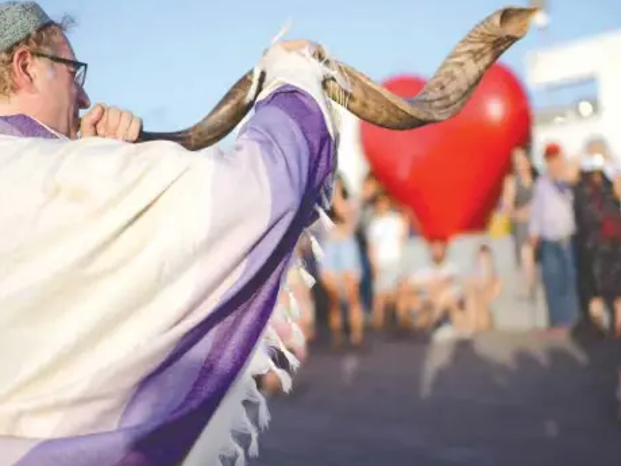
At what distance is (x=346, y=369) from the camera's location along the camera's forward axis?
1001cm

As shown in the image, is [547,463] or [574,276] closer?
[547,463]

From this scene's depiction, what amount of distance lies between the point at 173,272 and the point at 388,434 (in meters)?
4.99

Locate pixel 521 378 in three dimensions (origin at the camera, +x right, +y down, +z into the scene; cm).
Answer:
(180, 124, 834)

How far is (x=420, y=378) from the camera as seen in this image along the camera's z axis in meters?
8.95

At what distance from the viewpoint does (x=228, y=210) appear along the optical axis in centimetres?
189

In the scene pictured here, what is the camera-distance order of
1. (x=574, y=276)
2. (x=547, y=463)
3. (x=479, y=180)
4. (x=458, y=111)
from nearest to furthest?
(x=458, y=111) < (x=547, y=463) < (x=574, y=276) < (x=479, y=180)

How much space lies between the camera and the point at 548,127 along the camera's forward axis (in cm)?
2137

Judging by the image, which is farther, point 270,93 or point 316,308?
point 316,308

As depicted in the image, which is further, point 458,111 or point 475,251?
point 475,251

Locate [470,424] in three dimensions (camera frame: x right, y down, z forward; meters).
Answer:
(1.09, 1.31, 6.66)

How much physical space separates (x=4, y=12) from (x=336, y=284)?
33.0ft

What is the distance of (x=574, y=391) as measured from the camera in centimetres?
748

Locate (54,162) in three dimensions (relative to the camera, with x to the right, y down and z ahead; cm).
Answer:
(-50, -14, 190)

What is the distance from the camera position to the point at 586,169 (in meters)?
10.1

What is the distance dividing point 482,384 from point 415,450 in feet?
7.75

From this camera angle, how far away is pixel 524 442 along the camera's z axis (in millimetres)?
5977

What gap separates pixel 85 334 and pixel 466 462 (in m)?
4.09

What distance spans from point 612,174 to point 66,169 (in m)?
9.05

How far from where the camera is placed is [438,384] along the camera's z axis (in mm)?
8552

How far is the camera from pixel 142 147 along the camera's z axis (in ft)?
6.28

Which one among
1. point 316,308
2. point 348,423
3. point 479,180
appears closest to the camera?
point 348,423

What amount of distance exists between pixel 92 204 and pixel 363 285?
35.3ft
